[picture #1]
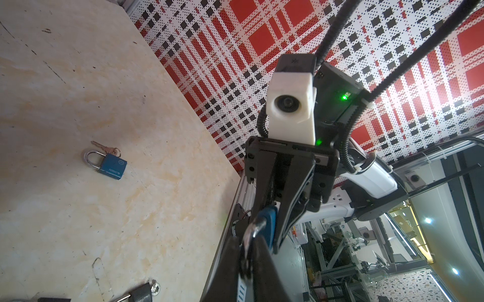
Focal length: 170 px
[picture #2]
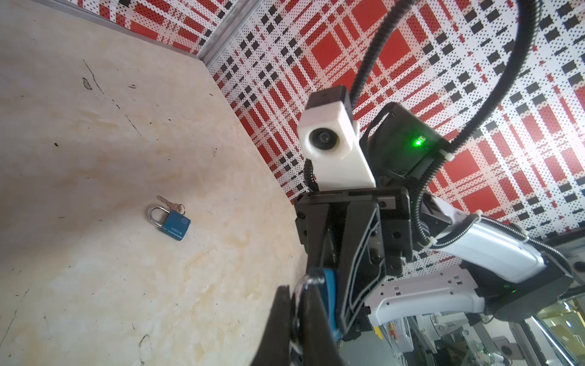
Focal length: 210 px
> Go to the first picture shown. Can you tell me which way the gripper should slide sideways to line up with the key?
Left
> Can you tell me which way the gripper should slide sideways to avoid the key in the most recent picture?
Right
